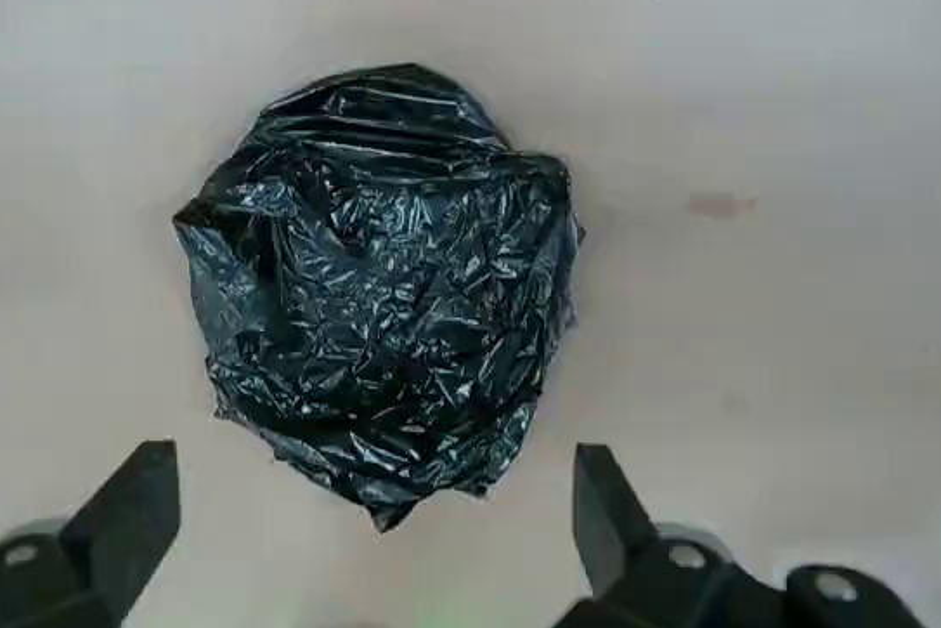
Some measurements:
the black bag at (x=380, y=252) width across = 0.330 m
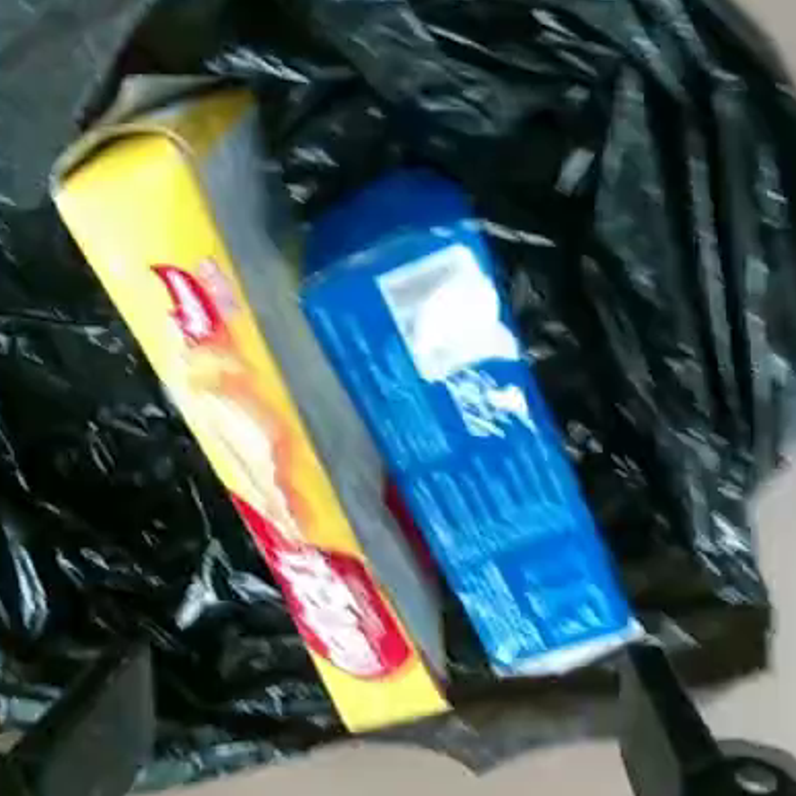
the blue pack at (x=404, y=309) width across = 0.051 m
